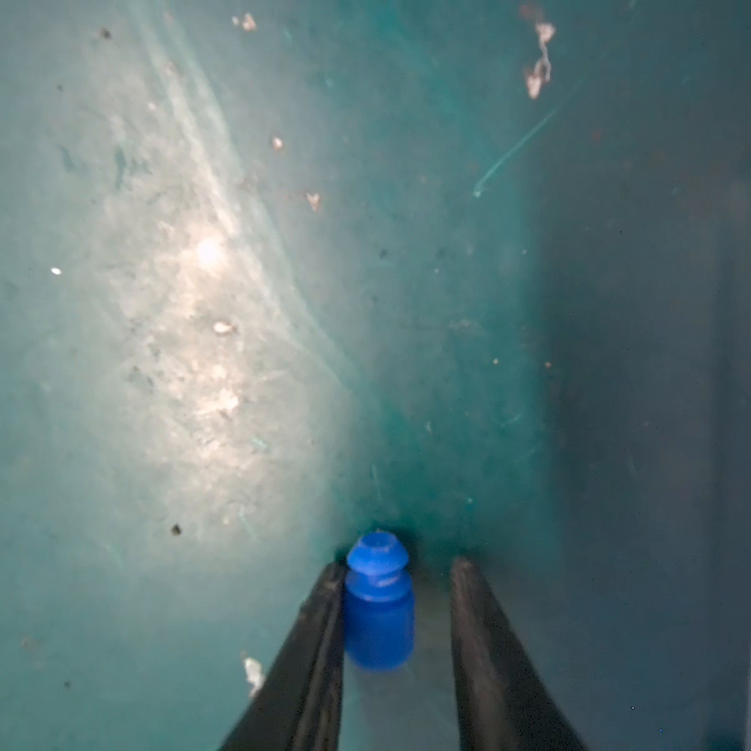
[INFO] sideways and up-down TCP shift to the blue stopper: 0.3 cm left, then 0.9 cm up
